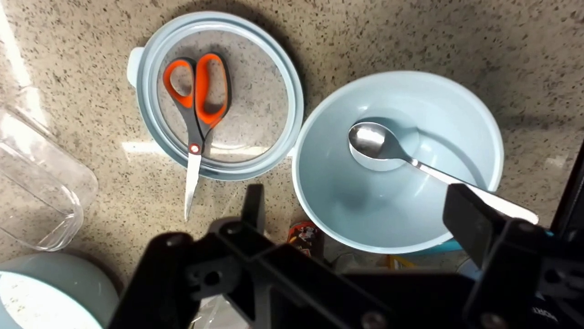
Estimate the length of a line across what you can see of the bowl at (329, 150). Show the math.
True size ≈ 18.2 cm
Edges: (326, 233), (464, 87)
Apparent size = √((464 - 326)² + (233 - 87)²) = 201 px
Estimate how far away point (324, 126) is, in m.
0.317
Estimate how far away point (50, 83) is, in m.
0.398
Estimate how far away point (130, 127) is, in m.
0.410
